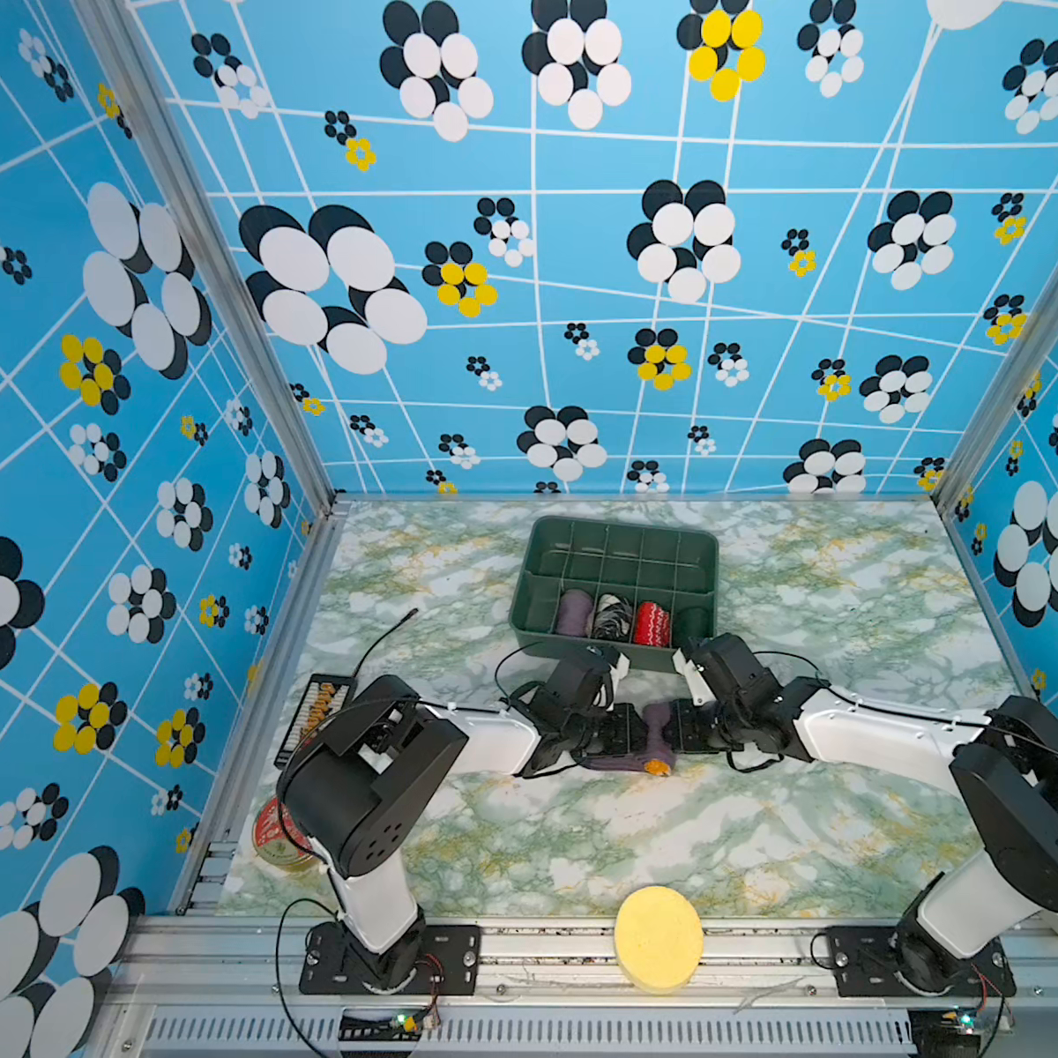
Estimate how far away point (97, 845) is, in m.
0.724
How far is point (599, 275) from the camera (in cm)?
94.7
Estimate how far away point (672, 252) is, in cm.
91.9
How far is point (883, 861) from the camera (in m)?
0.820
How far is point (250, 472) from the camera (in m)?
1.045
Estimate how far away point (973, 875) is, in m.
0.553
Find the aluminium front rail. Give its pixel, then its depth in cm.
(231, 987), 73.6 cm
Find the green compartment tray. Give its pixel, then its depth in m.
(647, 591), 1.008 m
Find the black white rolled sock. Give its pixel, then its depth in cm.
(613, 617), 97.8 cm
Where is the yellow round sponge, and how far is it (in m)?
(659, 936), 0.737 m
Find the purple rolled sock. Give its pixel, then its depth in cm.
(576, 605), 99.8 cm
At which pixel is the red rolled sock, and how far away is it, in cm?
(653, 622), 98.4 cm
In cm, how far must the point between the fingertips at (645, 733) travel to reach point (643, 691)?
7.5
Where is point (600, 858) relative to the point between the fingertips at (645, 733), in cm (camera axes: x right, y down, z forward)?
-6.5, 13.4, -8.9
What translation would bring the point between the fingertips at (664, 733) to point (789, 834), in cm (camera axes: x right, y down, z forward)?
15.6, 11.5, -5.9
